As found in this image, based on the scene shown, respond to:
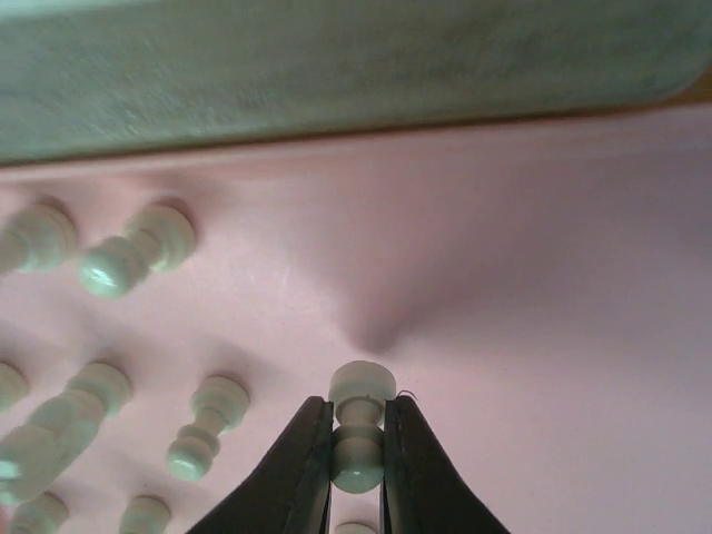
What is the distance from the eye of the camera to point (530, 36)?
64 millimetres

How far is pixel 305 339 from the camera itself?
11.7 cm

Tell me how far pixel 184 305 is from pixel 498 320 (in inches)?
3.25

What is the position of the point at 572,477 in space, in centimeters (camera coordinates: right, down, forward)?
(6.3, 6.2, 12.6)

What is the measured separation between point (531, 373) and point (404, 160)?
65 millimetres

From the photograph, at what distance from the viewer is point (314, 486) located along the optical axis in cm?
6.7

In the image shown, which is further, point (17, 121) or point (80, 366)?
point (80, 366)

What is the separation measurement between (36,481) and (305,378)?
0.07 meters

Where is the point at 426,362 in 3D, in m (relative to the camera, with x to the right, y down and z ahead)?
(0.019, 0.025, 0.116)

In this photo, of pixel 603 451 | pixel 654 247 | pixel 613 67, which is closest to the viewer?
pixel 613 67

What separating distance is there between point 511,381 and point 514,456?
0.03m

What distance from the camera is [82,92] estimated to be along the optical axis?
0.248ft

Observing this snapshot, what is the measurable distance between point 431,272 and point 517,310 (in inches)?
0.93

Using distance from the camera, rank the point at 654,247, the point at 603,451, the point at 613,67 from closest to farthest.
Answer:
the point at 613,67 < the point at 654,247 < the point at 603,451

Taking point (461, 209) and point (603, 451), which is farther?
point (603, 451)

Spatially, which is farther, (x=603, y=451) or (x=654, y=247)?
(x=603, y=451)

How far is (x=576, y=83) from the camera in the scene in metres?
0.07

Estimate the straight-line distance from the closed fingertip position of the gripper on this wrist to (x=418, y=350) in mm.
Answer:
27

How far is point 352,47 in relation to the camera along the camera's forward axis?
6.8cm

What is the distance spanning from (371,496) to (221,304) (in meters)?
0.08

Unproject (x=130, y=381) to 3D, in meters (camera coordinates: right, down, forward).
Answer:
(-0.068, 0.035, 0.131)

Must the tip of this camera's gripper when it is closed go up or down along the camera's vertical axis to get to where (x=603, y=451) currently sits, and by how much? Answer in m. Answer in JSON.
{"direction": "down", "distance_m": 0.018}

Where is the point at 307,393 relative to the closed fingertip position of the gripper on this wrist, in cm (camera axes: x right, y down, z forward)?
(-1.5, 0.3, 2.9)

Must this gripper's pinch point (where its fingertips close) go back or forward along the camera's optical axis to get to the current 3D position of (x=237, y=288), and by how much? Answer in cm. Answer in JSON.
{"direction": "forward", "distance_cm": 1.8}

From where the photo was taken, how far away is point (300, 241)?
106 millimetres

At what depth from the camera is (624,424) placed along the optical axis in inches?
4.59

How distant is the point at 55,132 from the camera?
7.9cm
